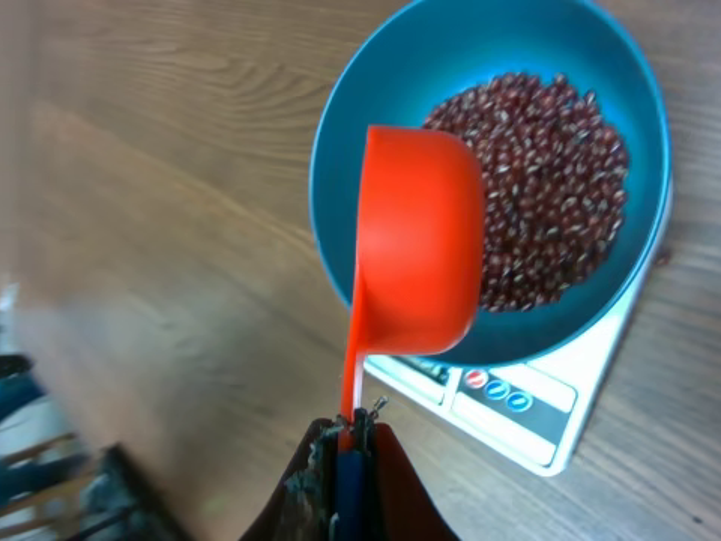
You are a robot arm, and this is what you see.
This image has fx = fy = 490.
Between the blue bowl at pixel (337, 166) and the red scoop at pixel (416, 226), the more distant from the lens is the blue bowl.
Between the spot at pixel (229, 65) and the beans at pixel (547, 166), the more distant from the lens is the spot at pixel (229, 65).
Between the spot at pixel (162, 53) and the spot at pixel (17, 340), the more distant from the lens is the spot at pixel (17, 340).
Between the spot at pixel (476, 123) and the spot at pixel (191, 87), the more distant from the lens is the spot at pixel (191, 87).
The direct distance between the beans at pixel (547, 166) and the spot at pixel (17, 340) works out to 90.5 centimeters.
